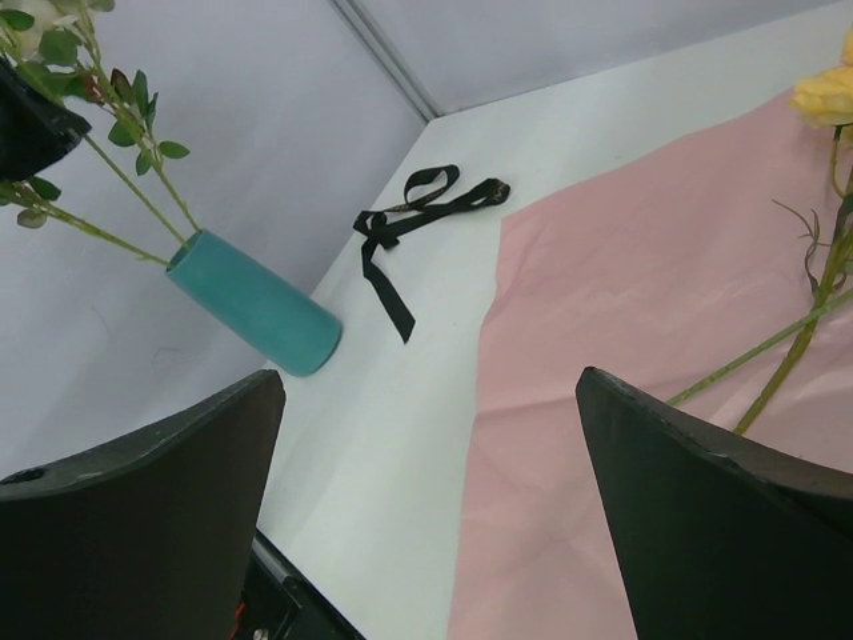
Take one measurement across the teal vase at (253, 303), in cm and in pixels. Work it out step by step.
Real size ≈ 8.4 cm
Endpoints: (234, 330), (275, 274)
Size in pixels = √((275 - 234)² + (330 - 274)²) = 69 px
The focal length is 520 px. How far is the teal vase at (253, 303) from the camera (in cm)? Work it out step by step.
Distance from the camera = focal length × real size / size in pixels = 520 × 8.4 / 69 = 63.3 cm
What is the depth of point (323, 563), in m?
0.485
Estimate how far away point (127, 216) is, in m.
0.698
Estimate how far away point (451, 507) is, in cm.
43.2
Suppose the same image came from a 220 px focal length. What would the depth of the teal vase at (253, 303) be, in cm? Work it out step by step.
Distance from the camera = focal length × real size / size in pixels = 220 × 8.4 / 69 = 26.8 cm
